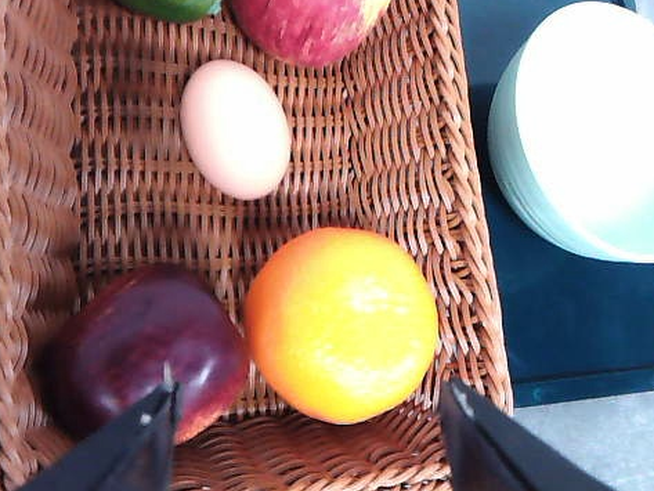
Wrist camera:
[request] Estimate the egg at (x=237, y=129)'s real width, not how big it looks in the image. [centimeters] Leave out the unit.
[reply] 4.2
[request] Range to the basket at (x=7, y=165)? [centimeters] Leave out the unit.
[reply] 20.2
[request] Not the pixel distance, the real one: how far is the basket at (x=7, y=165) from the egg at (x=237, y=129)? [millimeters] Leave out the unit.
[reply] 85
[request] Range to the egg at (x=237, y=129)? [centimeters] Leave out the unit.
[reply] 25.0
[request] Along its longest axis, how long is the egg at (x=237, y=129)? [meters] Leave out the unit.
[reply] 0.059
